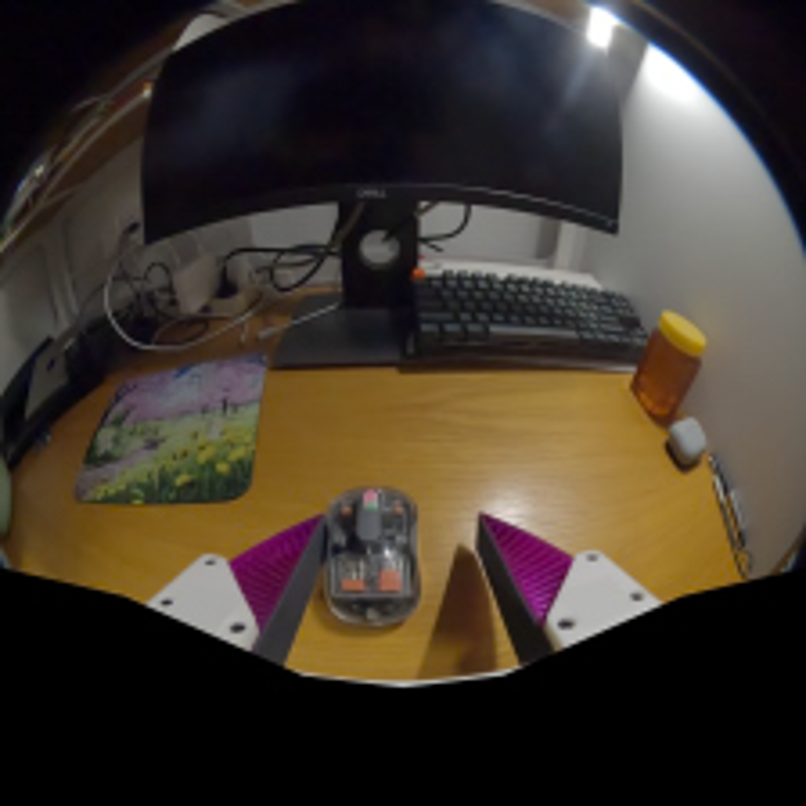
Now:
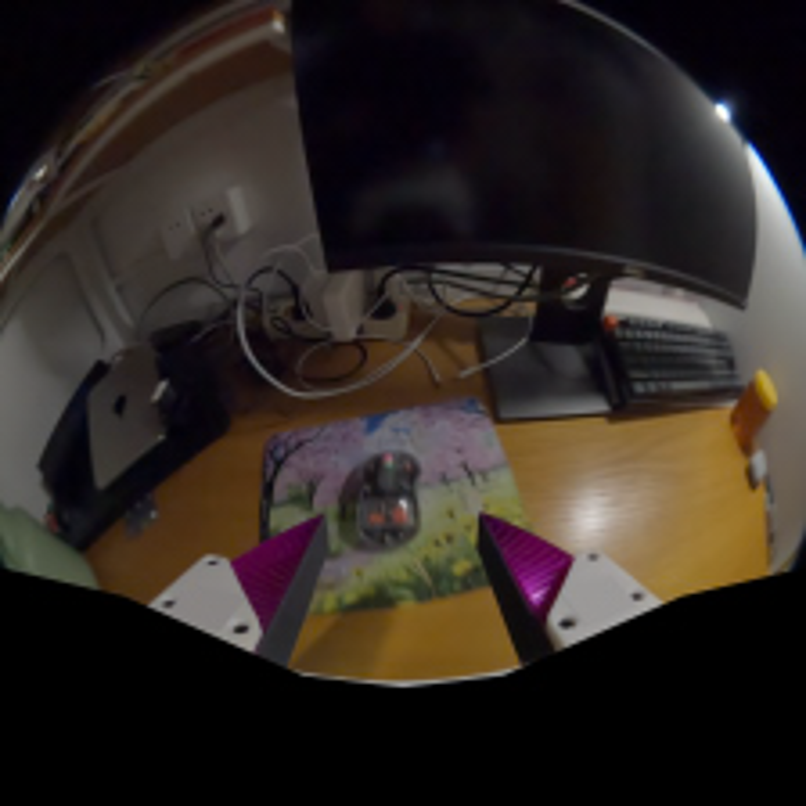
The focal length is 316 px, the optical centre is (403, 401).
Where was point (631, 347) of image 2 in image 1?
[435, 293]
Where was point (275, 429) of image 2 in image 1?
[126, 379]
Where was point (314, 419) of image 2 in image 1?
[150, 370]
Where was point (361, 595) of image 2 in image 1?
[117, 490]
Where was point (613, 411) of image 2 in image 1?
[404, 361]
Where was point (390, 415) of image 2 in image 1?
[195, 366]
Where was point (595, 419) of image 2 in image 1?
[382, 369]
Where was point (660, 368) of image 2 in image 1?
[476, 312]
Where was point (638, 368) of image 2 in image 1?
[437, 311]
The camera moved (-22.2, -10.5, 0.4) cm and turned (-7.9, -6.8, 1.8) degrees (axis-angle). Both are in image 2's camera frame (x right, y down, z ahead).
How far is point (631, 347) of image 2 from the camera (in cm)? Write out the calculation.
Match in image 1: (435, 293)
Lens distortion: too large to triangulate
Estimated depth ~ 32.5 cm
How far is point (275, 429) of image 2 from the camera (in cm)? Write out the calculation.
Match in image 1: (126, 379)
Lens distortion: too large to triangulate
Estimated depth ~ 36.9 cm
